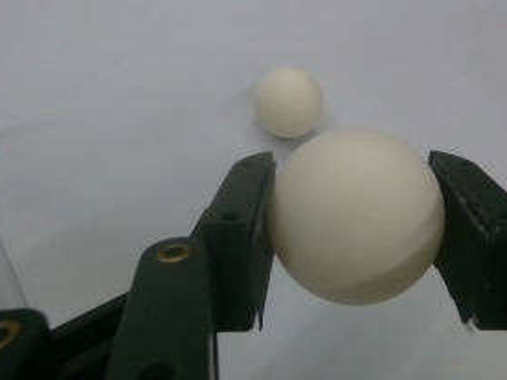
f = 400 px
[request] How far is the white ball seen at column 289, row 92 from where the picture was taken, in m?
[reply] 0.213 m
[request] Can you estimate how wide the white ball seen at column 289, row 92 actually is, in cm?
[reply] 3.7 cm
